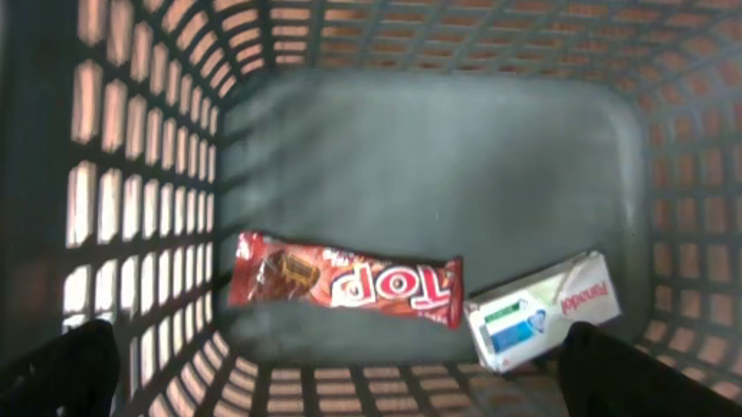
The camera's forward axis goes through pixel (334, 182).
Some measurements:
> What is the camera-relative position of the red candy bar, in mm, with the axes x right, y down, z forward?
(-4, 71, 349)
